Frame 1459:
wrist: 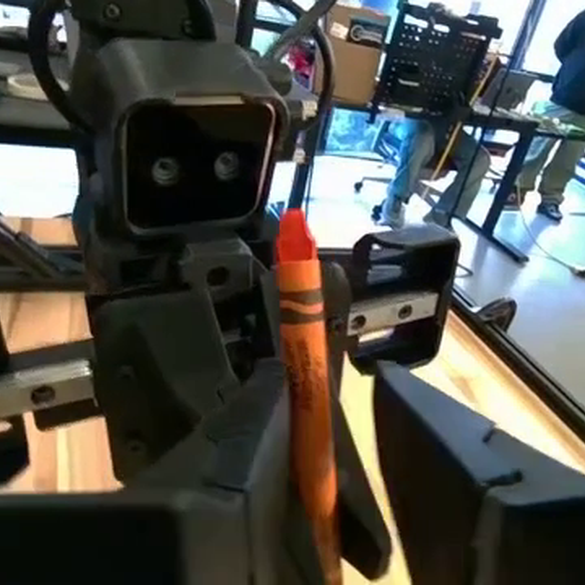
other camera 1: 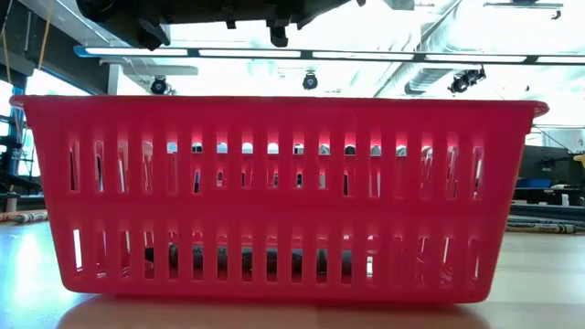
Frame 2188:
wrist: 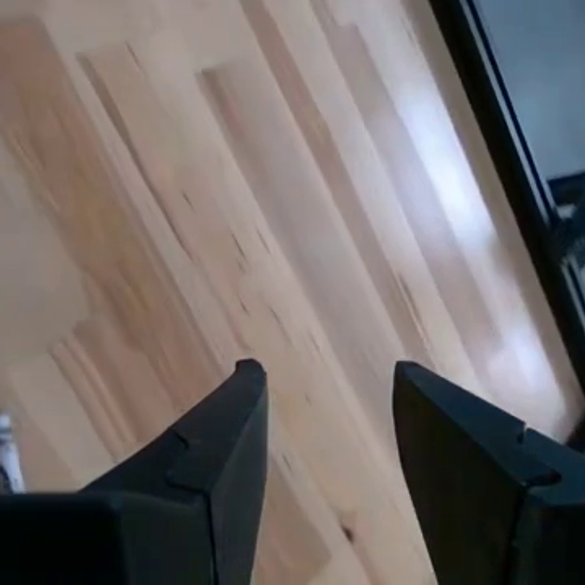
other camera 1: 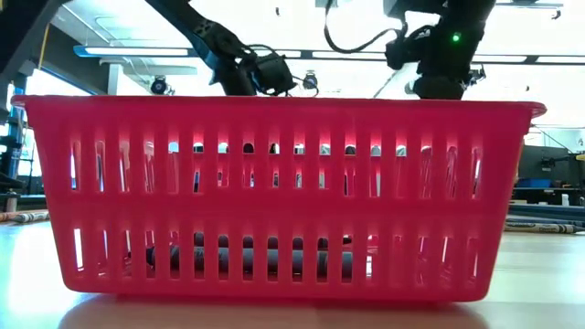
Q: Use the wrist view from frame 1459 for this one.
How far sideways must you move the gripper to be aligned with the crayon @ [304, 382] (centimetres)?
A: 0.8 cm to the left.
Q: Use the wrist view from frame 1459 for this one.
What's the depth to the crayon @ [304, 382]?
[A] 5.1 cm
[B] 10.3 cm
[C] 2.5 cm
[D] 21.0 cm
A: B
